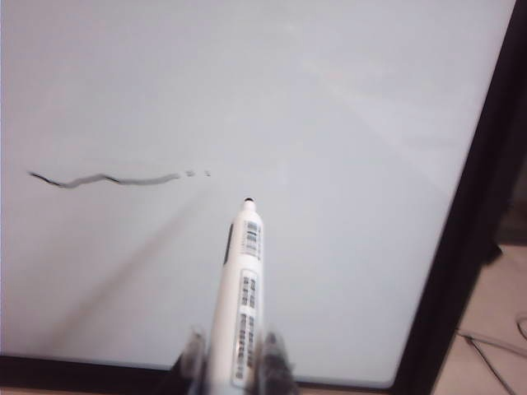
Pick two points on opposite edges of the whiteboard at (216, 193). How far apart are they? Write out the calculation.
Real size ≈ 37.1 cm
Endpoints: (6, 193), (454, 193)
Size in the image = 454 − 6 = 448 px
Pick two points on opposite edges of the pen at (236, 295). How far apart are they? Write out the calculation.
Real size ≈ 1.3 cm
Endpoints: (218, 293), (263, 300)
Size in the image = √((263 − 218)² + (300 − 293)²) = 46 px
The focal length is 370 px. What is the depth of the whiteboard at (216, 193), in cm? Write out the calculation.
Distance from the camera = focal length × real size ÷ size in the image = 370 × 37.1 ÷ 448 = 30.6 cm
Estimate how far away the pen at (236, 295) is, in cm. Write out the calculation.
Distance from the camera = focal length × real size ÷ size in the image = 370 × 1.3 ÷ 46 = 10.5 cm
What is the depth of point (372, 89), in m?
0.276
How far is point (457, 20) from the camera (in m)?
0.258
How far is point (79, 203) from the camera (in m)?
0.318
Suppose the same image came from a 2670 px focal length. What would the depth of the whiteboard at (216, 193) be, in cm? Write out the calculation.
Distance from the camera = focal length × real size ÷ size in the image = 2670 × 37.1 ÷ 448 = 221.1 cm
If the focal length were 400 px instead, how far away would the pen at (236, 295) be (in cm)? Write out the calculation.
Distance from the camera = focal length × real size ÷ size in the image = 400 × 1.3 ÷ 46 = 11.3 cm
